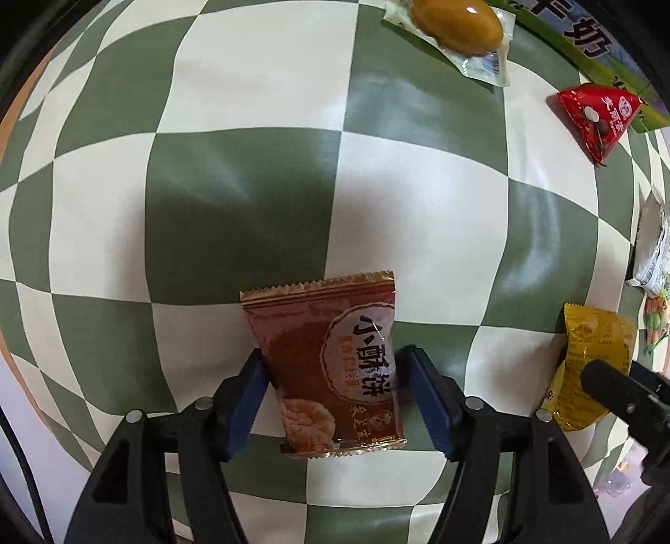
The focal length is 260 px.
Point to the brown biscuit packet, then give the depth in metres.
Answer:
(331, 368), 0.098 metres

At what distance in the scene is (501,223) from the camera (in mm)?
96

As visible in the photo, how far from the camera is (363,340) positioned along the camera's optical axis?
96 millimetres

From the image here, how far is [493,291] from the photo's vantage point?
10.4 centimetres

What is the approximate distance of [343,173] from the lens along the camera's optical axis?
3.58 inches

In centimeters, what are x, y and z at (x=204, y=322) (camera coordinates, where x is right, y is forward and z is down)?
(-5.7, 10.0, 1.7)

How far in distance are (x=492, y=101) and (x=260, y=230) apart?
12.2cm

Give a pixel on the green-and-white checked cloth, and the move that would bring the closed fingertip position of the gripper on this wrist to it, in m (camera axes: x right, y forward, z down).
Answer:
(251, 188), offset (-0.032, -0.042, -0.070)

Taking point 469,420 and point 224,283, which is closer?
point 469,420

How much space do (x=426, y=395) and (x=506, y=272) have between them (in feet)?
0.219

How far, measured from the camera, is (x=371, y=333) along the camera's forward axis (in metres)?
0.096

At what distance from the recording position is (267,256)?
0.315 ft

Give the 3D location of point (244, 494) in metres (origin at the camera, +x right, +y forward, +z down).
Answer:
(-0.061, 0.119, 0.140)

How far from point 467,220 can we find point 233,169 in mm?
96

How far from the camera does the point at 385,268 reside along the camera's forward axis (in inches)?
3.91

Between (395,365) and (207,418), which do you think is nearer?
(207,418)

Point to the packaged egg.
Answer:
(456,27)

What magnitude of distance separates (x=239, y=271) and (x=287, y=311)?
0.025 m

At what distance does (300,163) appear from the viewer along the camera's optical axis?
0.290 ft

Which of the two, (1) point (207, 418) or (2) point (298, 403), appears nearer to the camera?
(1) point (207, 418)
